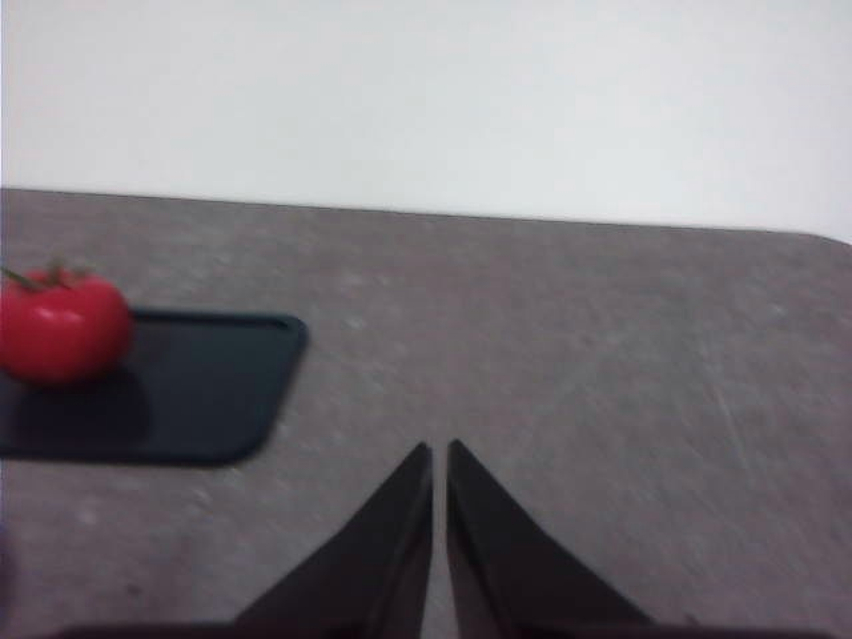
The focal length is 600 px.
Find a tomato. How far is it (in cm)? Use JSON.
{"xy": [67, 325], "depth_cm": 34.8}
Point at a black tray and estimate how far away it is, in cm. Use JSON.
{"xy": [193, 396], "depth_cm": 38.3}
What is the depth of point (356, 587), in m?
0.07
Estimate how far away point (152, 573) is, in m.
0.28
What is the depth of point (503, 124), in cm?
68.4
